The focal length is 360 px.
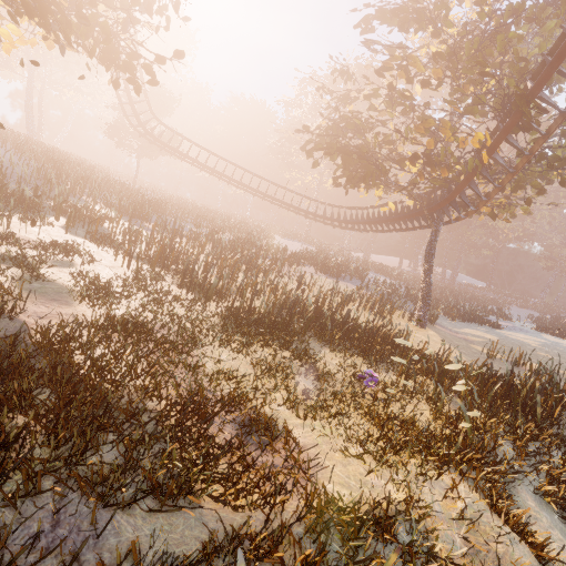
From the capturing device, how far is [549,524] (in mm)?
6345

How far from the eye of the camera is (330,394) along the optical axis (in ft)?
30.2

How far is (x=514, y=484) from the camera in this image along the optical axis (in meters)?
6.83

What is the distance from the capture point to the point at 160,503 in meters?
4.05

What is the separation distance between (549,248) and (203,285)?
9152 cm

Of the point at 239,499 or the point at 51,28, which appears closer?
the point at 239,499

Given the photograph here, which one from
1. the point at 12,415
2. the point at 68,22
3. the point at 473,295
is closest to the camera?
the point at 12,415

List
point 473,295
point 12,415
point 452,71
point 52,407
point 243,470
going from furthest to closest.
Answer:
point 473,295 → point 452,71 → point 243,470 → point 52,407 → point 12,415

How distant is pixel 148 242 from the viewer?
51.9 feet

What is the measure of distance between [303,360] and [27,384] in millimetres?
7320

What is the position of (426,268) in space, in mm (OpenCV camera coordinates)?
(8646, -825, 21265)

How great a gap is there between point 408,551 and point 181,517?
9.45 ft

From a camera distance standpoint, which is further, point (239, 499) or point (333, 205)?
point (333, 205)

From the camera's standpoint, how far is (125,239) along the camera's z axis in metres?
16.0

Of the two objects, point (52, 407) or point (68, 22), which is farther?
point (68, 22)

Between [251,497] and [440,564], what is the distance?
2.61m

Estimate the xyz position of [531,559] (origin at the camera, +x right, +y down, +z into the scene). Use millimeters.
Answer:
(3513, 3931, 4767)

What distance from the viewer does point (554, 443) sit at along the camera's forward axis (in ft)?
25.3

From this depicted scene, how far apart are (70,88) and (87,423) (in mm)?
63854

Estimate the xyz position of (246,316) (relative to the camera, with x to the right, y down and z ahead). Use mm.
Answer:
(-1207, 1183, 11944)

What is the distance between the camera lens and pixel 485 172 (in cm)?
1645

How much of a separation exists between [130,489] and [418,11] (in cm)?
2158

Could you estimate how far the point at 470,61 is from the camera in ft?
50.0
